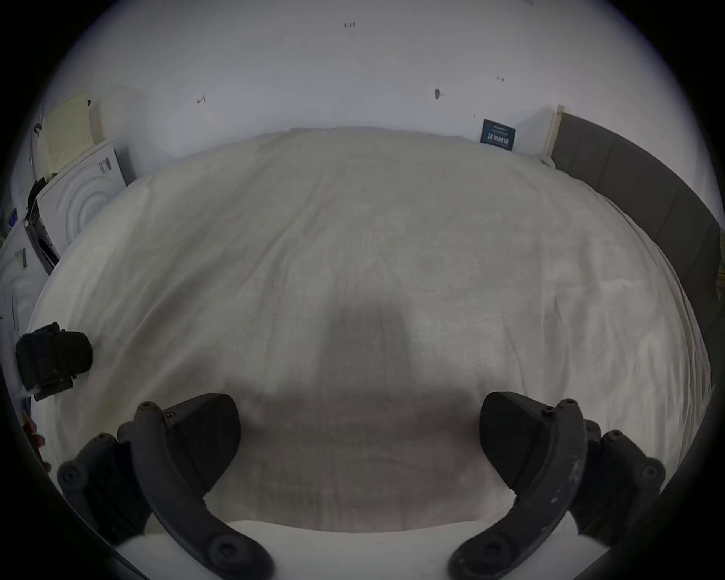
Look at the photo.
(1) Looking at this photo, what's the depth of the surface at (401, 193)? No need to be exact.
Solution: ~8 inches
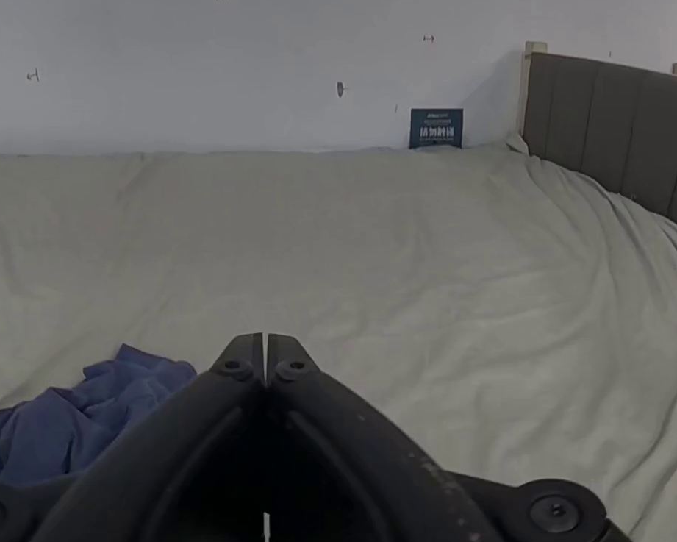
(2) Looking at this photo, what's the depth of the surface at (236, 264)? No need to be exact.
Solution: ~24 inches
